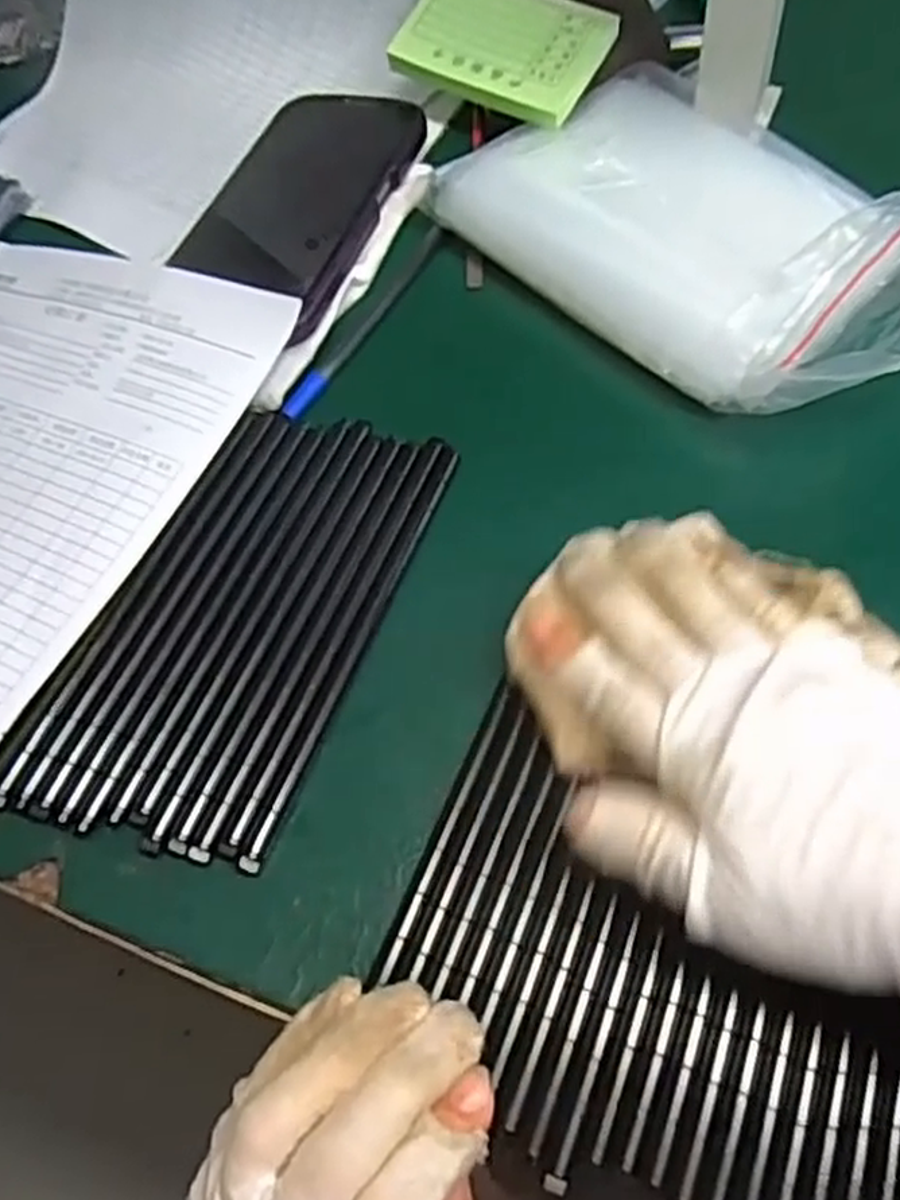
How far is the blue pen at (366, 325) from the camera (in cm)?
42.0
